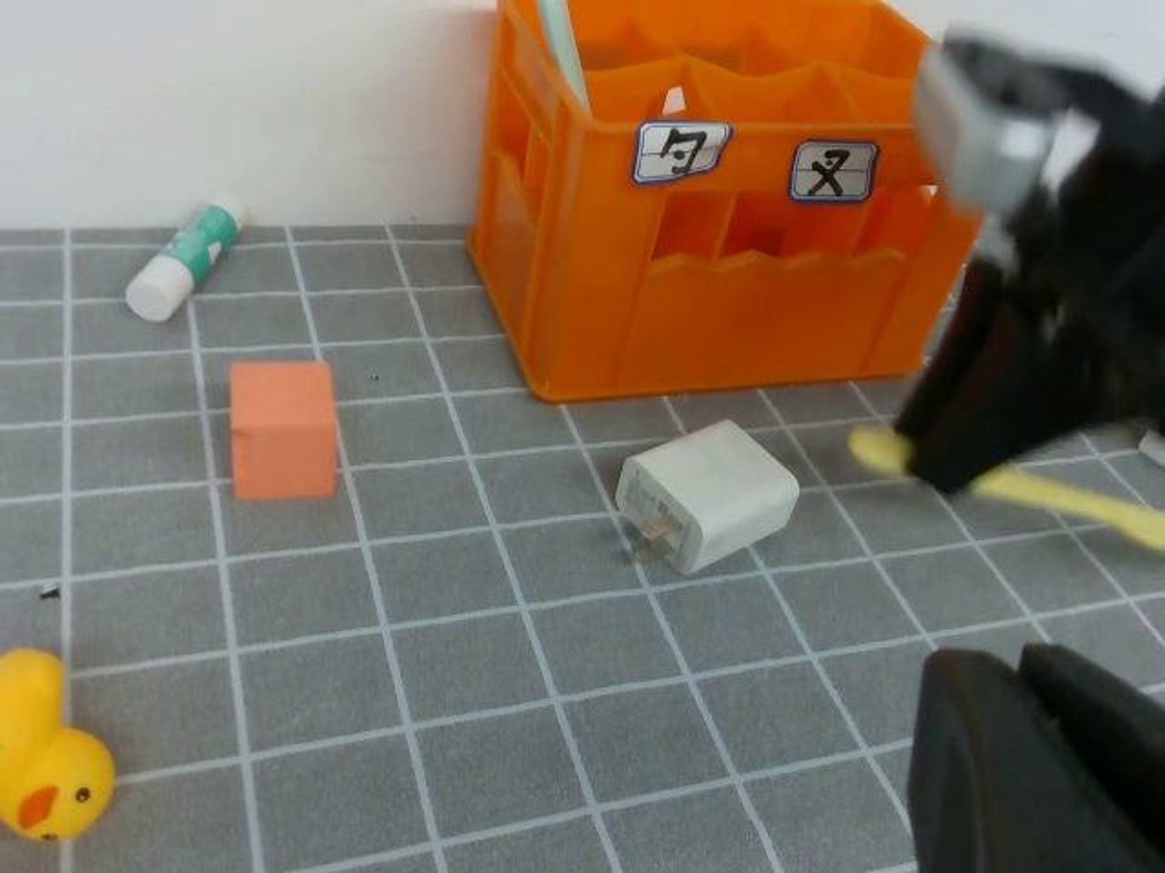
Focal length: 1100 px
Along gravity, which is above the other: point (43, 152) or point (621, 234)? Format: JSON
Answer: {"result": "point (621, 234)"}
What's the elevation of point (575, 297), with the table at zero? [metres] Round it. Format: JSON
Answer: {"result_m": 0.06}
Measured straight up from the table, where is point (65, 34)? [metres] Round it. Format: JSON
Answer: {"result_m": 0.09}
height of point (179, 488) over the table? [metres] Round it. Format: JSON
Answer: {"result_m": 0.00}
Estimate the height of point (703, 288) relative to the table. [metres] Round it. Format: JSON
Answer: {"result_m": 0.06}
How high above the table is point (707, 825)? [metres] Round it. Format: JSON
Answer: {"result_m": 0.00}
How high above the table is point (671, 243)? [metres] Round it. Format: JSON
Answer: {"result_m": 0.08}
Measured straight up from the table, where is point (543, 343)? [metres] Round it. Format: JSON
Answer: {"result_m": 0.03}
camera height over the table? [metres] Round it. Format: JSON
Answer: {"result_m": 0.30}
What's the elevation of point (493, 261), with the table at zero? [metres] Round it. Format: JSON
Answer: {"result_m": 0.02}
